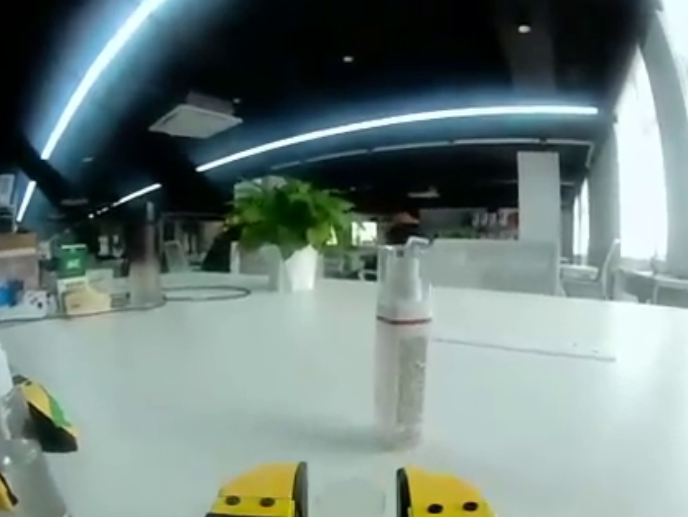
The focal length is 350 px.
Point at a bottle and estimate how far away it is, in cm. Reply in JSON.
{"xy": [405, 298], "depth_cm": 19.4}
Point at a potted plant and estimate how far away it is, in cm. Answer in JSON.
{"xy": [288, 214], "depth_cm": 86.1}
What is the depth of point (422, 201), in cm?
562.6
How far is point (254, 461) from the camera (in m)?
0.19
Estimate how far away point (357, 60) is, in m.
2.73
